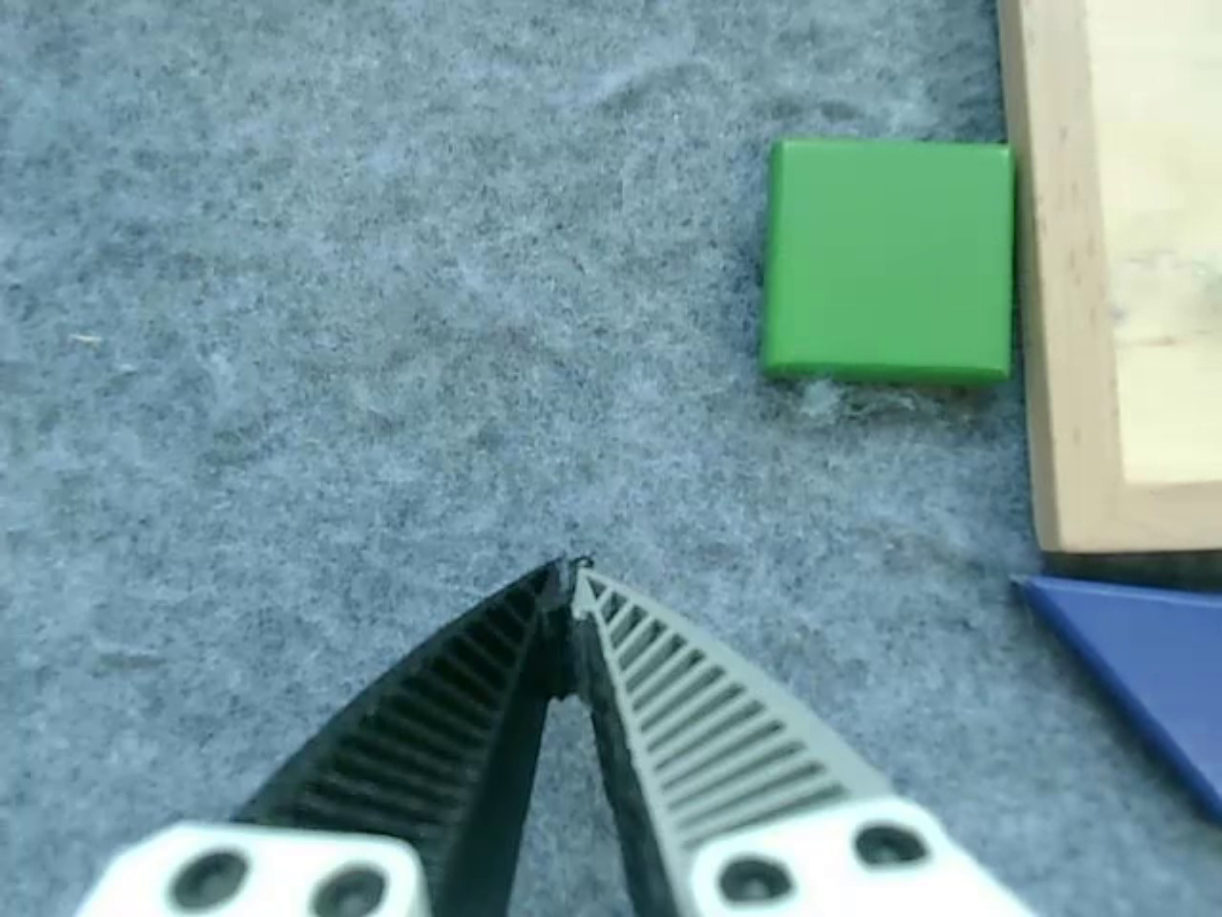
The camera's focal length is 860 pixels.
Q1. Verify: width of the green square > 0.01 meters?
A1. yes

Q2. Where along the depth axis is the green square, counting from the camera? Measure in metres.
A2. about 0.124 meters

